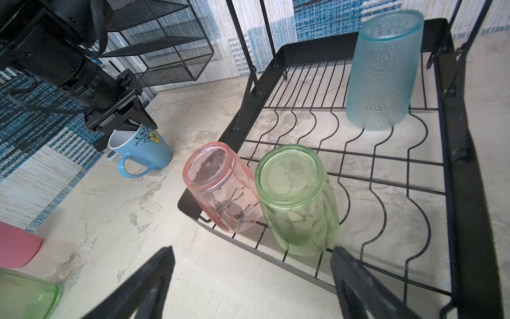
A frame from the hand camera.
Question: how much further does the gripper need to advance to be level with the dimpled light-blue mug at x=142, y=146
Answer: It's 26.4 centimeters.

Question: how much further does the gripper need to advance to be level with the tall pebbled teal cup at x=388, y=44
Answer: It's 16.1 centimeters.

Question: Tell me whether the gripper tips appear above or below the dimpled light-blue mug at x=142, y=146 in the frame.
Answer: In the frame, the gripper tips are below the dimpled light-blue mug at x=142, y=146.

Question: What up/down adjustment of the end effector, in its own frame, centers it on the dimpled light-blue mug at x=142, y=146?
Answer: The gripper's vertical error to the dimpled light-blue mug at x=142, y=146, expressed in its own frame, is 5.3 centimeters down.

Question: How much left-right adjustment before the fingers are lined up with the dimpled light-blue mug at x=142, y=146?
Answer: 22.1 centimeters to the left to line up with the dimpled light-blue mug at x=142, y=146.

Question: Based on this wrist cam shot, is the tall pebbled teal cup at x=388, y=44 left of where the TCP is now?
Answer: No

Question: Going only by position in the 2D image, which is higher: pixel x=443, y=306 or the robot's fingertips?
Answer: In the 2D image, the robot's fingertips appear higher than pixel x=443, y=306.

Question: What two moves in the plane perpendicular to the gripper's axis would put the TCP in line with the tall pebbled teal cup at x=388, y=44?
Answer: The sideways and vertical offset from the gripper's axis to the tall pebbled teal cup at x=388, y=44 is 14.5 centimeters to the right and 10.4 centimeters up.

